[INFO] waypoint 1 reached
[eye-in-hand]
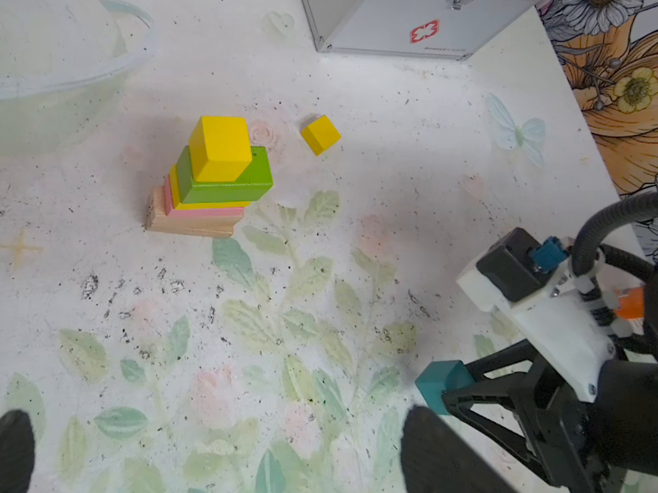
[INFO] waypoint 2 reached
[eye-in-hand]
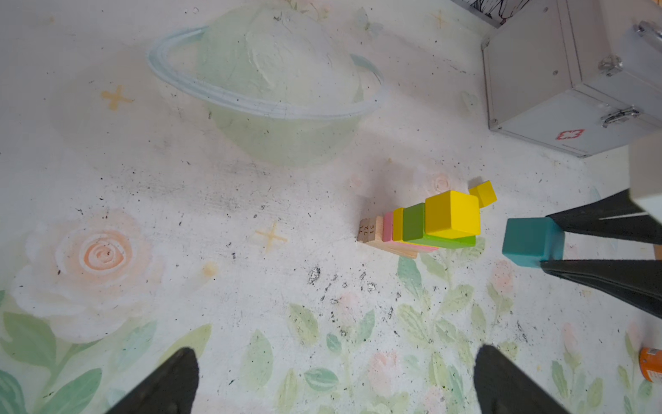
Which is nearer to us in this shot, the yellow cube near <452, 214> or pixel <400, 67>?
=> That would be the yellow cube near <452, 214>.
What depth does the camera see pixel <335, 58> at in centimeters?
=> I'd estimate 36.8 cm.
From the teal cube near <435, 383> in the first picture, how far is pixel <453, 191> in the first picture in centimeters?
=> 24.1 cm or so.
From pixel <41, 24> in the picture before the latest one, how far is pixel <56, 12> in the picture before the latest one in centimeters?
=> I'd say 2.0 cm.
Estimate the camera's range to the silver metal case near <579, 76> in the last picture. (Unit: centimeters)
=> It's roughly 34.0 cm from the lens.
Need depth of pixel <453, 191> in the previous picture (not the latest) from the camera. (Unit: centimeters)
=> It's roughly 56.0 cm from the lens.
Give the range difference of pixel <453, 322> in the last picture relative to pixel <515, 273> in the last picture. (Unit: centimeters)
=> Something like -5.7 cm.
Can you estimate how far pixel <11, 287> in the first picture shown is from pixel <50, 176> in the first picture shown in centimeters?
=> Approximately 8.8 cm.
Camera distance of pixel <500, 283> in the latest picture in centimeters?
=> About 40.4 cm from the camera.
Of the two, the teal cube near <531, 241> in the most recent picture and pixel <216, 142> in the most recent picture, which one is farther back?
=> It's pixel <216, 142> in the most recent picture.
